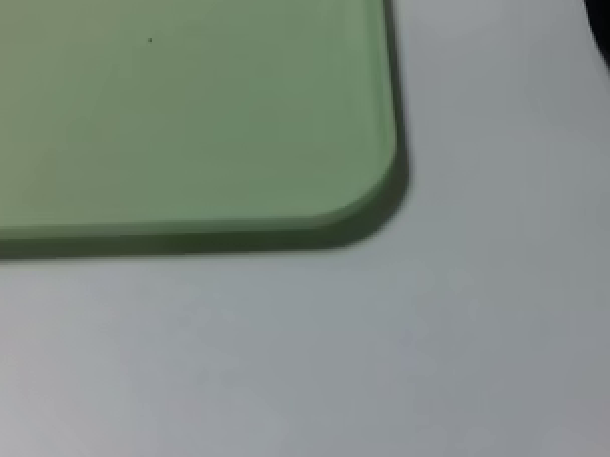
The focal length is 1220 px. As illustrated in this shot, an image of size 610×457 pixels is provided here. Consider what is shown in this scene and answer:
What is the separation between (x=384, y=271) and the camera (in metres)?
0.410

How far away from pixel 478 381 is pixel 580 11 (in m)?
0.165

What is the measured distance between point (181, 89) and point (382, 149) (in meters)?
0.077

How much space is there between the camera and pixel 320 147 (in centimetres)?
43.1

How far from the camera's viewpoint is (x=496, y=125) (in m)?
0.442

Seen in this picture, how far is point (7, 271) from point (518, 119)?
187 mm

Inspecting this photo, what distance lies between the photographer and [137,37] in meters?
0.457

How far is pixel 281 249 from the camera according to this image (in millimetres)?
415

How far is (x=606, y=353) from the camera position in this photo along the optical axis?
0.394m

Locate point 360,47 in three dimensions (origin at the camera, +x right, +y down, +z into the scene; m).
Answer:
(0.021, -0.068, 0.455)

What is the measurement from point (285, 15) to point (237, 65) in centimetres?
3.0

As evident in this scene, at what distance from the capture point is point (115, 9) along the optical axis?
1.521 ft

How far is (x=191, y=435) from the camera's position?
380mm

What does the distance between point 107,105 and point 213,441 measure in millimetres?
133

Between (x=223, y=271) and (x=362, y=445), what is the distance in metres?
0.077

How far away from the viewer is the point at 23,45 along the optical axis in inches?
17.90

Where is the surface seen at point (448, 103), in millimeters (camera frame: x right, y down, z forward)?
(53, -46, 446)

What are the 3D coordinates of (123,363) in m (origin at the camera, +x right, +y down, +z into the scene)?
(-0.058, 0.043, 0.393)
